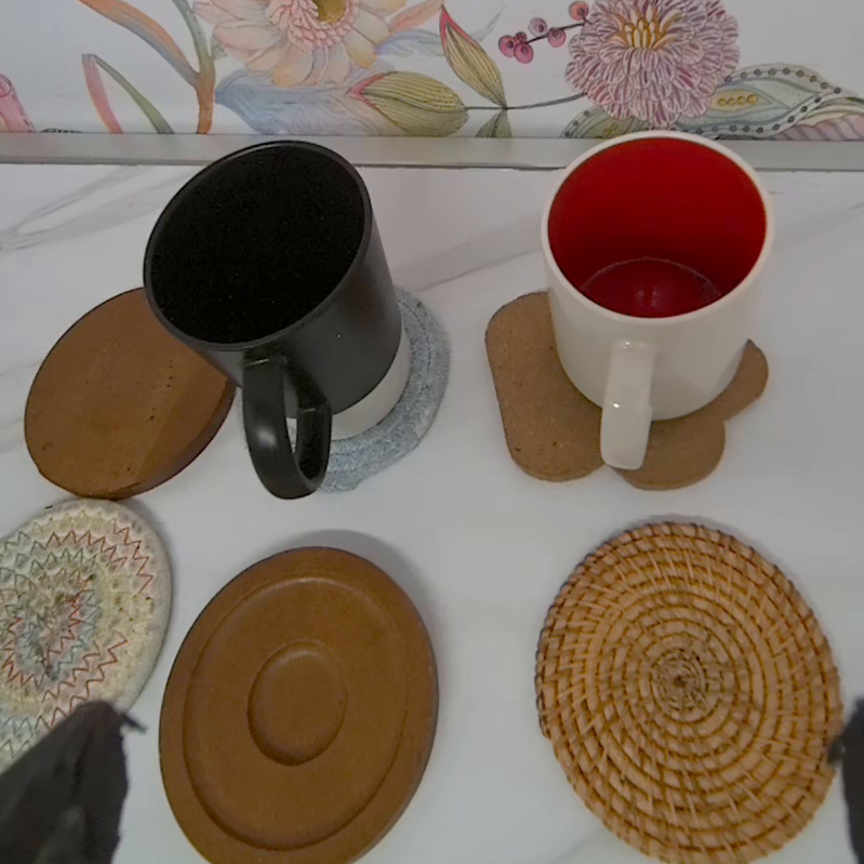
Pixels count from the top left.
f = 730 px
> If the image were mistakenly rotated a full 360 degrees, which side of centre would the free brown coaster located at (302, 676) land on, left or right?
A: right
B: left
B
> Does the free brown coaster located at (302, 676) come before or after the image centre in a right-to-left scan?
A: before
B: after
B
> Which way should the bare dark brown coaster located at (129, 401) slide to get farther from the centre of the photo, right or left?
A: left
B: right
A
